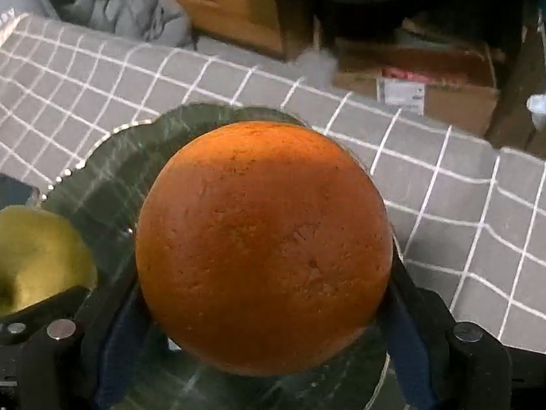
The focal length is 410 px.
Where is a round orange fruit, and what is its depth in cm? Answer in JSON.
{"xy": [265, 245], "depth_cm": 8.1}
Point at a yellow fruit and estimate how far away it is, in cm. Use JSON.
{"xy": [25, 257], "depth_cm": 14.6}
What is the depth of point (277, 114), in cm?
26.9
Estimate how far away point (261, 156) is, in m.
0.089
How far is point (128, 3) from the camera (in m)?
0.782
